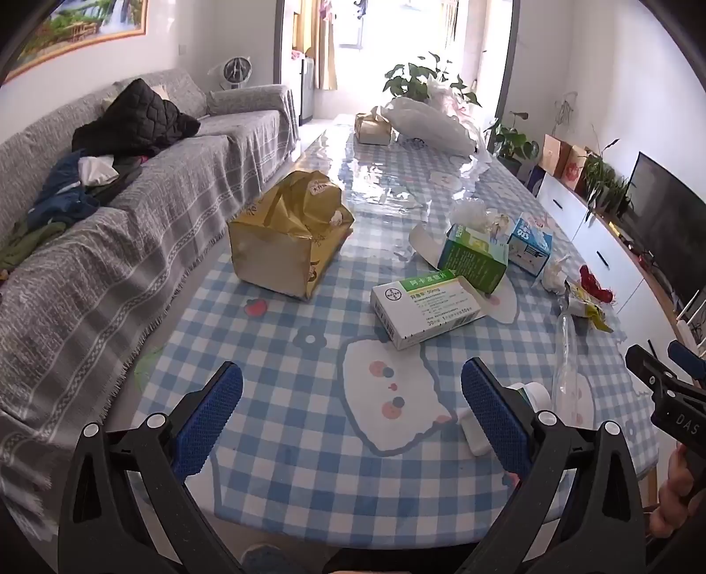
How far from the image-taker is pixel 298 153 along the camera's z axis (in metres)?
1.963

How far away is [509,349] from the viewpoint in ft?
0.778

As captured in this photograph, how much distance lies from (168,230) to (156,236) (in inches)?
3.05

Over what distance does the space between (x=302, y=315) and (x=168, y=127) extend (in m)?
1.187

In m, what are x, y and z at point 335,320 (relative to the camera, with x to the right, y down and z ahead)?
(-0.014, 0.028, 0.251)

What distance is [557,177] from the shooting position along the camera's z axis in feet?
4.218

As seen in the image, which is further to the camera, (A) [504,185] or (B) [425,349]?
(A) [504,185]

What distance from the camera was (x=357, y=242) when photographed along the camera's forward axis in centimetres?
34.0

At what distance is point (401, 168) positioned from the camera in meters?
0.557

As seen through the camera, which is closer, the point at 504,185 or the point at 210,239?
the point at 504,185

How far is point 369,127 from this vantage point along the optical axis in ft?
2.141

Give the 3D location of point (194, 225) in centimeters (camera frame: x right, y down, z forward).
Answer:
(-59.8, -24.8, 89.9)

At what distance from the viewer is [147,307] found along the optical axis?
0.682m

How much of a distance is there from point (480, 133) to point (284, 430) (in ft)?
2.860

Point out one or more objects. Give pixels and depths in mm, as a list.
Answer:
- crumpled gold foil bag [291, 234]: 231 mm
- flat white-and-green medicine carton [426, 309]: 238 mm

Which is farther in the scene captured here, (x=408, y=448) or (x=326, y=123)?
(x=326, y=123)

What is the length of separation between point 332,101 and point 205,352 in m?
3.630

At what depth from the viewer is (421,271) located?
12.19 inches
